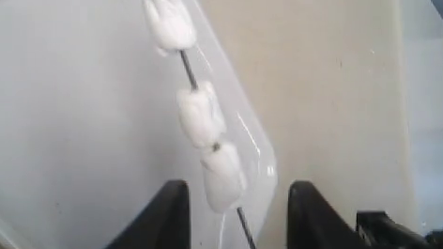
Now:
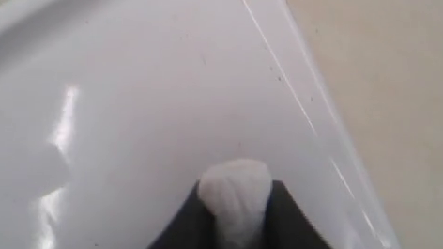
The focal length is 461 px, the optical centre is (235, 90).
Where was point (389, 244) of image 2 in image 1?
[266, 146]
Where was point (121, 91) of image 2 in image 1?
[79, 23]
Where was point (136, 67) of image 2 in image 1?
[87, 5]
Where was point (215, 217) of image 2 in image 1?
on the gripper
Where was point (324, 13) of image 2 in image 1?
out of view
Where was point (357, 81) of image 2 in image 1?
[234, 26]
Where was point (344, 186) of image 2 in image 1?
[233, 103]
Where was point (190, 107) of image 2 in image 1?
[126, 37]
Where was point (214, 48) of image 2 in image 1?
out of view
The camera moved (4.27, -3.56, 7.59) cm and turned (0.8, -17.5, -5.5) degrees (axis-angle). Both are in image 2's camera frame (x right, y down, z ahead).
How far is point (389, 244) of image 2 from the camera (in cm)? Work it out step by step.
Same point in image 1: (266, 146)
Lens distortion: small
Without the rotation = (266, 146) rotated by (-0.8, 17.5, 5.5) degrees = (409, 167)
Shift in y = 167 - 244 = -77 px
Pixels from centre = 167 - 90 = 77 px
Depth = (focal length * move down - pixels from centre * move ahead) / shift = (461 * (-3.56) - 77 * 7.59) / (-77) = (-1641.16 - 584.43) / (-77) = -2225.59 / (-77) = 28.9 cm
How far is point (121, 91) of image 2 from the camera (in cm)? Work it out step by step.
Same point in image 1: (79, 23)
Lens distortion: small
Without the rotation = (79, 23) rotated by (-0.8, 17.5, 5.5) degrees = (232, 26)
Shift in x = 232 - 121 = 111 px
Pixels from centre = 232 - 235 = -3 px
Depth = (focal length * move right - pixels from centre * move ahead) / shift = (461 * 4.27 - (-3) * 7.59) / 111 = (1968.47 - (-22.77)) / 111 = 1991.24 / 111 = 17.9 cm
